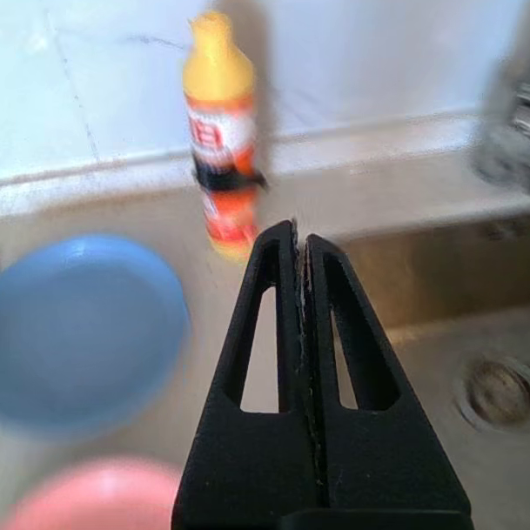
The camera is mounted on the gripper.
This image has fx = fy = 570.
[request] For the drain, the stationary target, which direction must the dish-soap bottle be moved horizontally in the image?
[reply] Right.
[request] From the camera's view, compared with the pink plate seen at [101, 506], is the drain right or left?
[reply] Right.
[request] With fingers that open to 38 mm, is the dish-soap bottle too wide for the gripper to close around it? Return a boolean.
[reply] True
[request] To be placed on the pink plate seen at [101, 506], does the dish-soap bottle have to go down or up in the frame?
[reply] Down.
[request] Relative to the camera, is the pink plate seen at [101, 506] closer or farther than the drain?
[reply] Closer.
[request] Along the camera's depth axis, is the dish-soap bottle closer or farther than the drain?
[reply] Closer.
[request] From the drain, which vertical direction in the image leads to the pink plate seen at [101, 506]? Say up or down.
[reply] Down.
